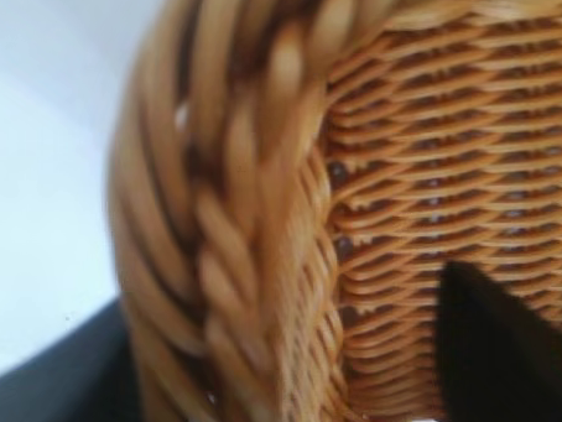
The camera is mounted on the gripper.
> From the point at column 41, row 262, how far is the point at column 432, row 286 (metres)? No need to be exact.
~0.10 m
> Figure out whether the point at column 374, row 331 or the point at column 318, row 94 is nearer the camera.
the point at column 318, row 94
> When you look at this picture and think about how far things are from the camera, which would you say is nearer, the point at column 432, row 286 or the point at column 41, row 394?
the point at column 41, row 394
> How far is the point at column 30, row 151 from where the picture was taken (metres)? No need to be exact.
~0.16 m
> How far is the point at column 66, row 264 from where the picture was taken (metres)? No need to be exact.
~0.17 m
> What's the straight distance from the point at column 374, row 331 over to the point at column 318, row 94 (metres)? No need to be exact.
~0.07 m
> Estimate depth: the point at column 41, row 262. Use metres. No need to be exact.
~0.17 m
